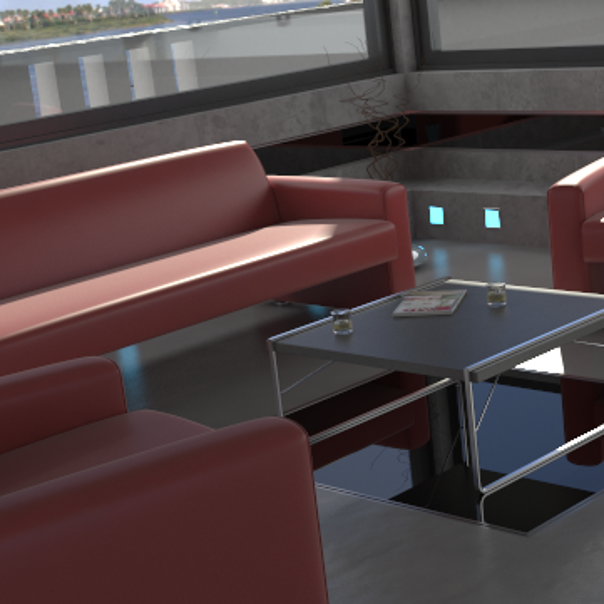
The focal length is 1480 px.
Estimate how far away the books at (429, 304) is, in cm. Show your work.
Edge pixels: (392, 314), (465, 292)
Real span ~ 29.3 cm
Apparent span = sqrt((465 - 392)**2 + (314 - 292)**2) = 76 px
Depth = focal length * real span / apparent span = 1480 * 29.3 / 76 = 570.6 cm
